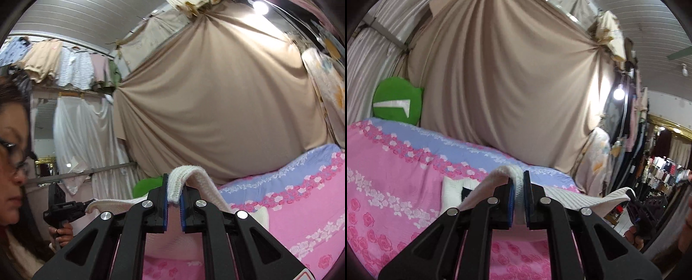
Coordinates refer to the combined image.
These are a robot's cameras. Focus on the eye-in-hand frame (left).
Is it the point at (282, 112) or the rail at (95, 50) that's farther from the camera? -> The rail at (95, 50).
How far away does the point at (199, 66) sit from the point where this was shot? Use cm. -> 74.3 cm.
Of the point at (220, 177) and the point at (163, 162), is the latter farther from the camera? -> Yes.
How far from the camera would you say the point at (241, 79) is? Use cm. -> 61.6 cm.
What's the distance between the point at (241, 79) and the rail at (95, 50)? Use cm. -> 209.8 cm.
Quick one: depth of the point at (148, 185)? Use cm. -> 112.2 cm.
